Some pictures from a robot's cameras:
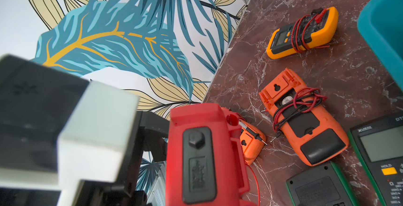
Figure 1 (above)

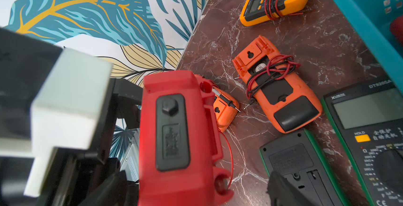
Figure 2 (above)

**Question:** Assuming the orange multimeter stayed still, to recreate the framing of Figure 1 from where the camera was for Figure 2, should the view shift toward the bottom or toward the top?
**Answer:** toward the top

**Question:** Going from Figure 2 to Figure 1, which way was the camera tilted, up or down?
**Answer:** up

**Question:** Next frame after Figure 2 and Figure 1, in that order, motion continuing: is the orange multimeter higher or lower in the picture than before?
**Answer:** lower

